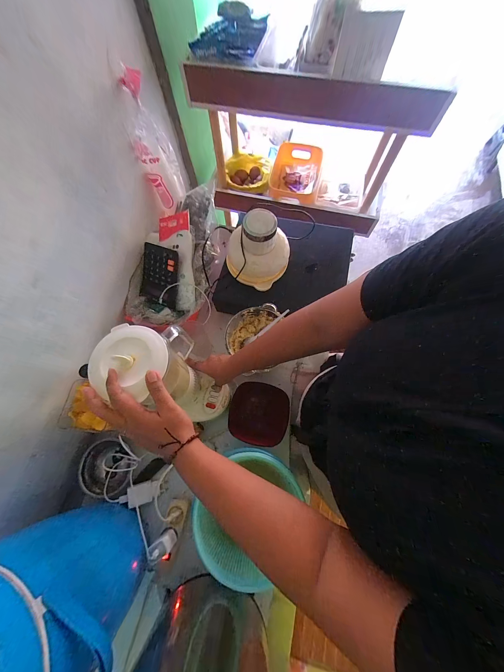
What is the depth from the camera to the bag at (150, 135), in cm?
59.6
